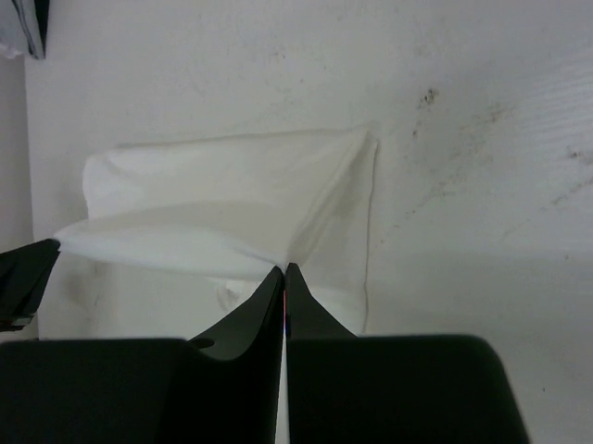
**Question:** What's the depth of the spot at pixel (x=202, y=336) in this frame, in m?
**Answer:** roughly 0.081 metres

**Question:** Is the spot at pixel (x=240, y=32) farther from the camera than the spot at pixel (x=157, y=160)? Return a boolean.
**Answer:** false

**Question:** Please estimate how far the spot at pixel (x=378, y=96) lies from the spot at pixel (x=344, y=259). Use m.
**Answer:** roughly 0.094 metres

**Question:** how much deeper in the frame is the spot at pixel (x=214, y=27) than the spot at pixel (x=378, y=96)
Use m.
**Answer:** roughly 0.090 metres

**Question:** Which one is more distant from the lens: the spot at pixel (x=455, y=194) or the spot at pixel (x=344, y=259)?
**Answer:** the spot at pixel (x=344, y=259)

